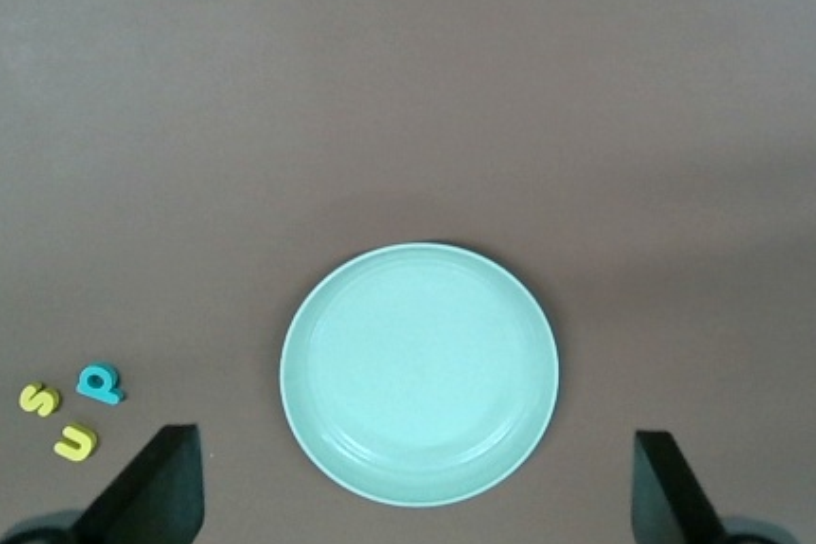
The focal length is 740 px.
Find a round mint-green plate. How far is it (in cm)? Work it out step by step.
Position in the image: (419, 376)
Opposite edges: (281, 374), (557, 374)
Size in pixels = 557 - 281 = 276 px
True size ≈ 19.7 cm
Depth = focal length * true size / size in pixels = 740 * 19.7 / 276 = 52.8 cm
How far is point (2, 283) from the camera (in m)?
0.526
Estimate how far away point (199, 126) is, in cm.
51.5
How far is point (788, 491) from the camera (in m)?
0.570
